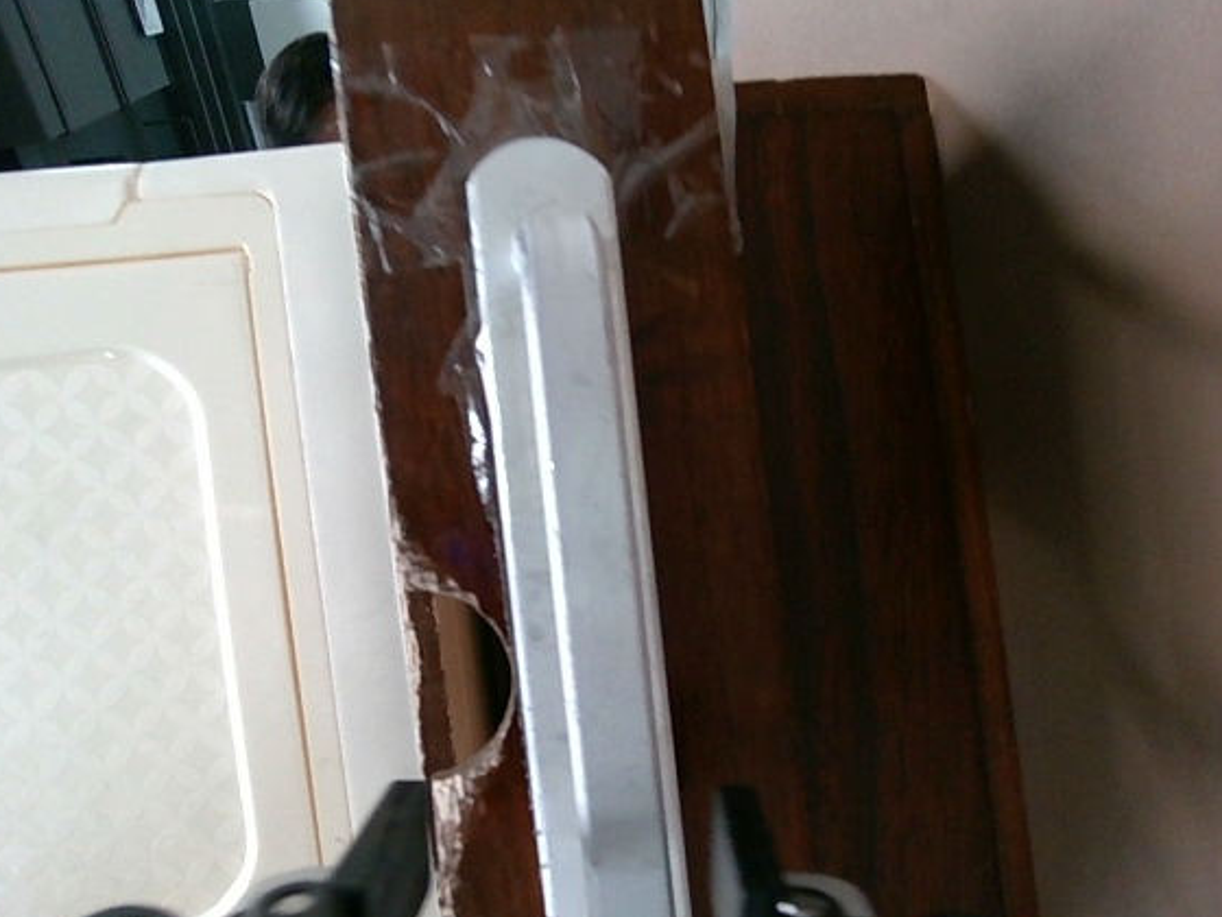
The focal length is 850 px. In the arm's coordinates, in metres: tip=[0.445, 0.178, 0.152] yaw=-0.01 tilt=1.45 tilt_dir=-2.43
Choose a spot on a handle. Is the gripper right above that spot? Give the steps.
Handle: pixel (577, 564)
Where the gripper would land: (558, 778)
Error right in the picture ≈ -0.024 m, after correcting for the viewing angle (in raw pixels, the point is right of the landing spot)
Error up in the picture ≈ 0.036 m
Picture right, in the arm's axes = (cos(yaw), sin(yaw)) = (cos(-0.01), sin(-0.01)) = (1.000, -0.010)
Picture up, in the arm's axes = (-sin(yaw), cos(yaw)) = (0.010, 1.000)
Move = error right * picture right + error up * picture up = -0.024 * (1.000, -0.010) + 0.036 * (0.010, 1.000) = (-0.024, 0.036) m
Target = tip + move = (0.445, 0.178) + (-0.024, 0.036) = (0.421, 0.214) m
Distance to move = sqrt((-0.024)^2 + 0.036^2) = 0.043 m
Lined up (within 0.02 m)? 0.043 >= 0.02, so no
